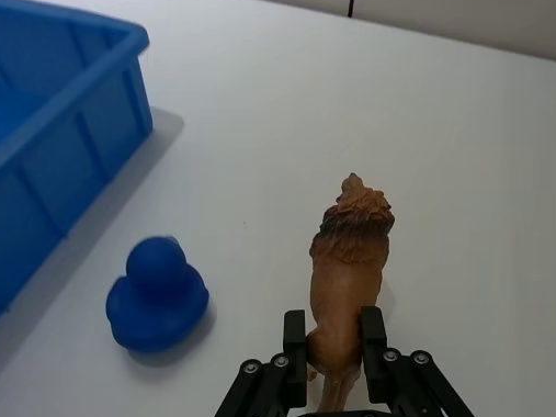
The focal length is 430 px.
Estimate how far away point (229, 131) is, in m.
0.32
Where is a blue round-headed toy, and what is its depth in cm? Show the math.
Pixel: (155, 304)
Endpoints: (131, 349), (183, 252)
Apparent span = sqrt((183 - 131)^2 + (349 - 252)^2) = 110 px
Physical span: about 4.8 cm
Depth = focal length * physical span / apparent span = 430 * 4.8 / 110 = 18.8 cm
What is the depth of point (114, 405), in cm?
19.2
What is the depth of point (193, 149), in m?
0.31
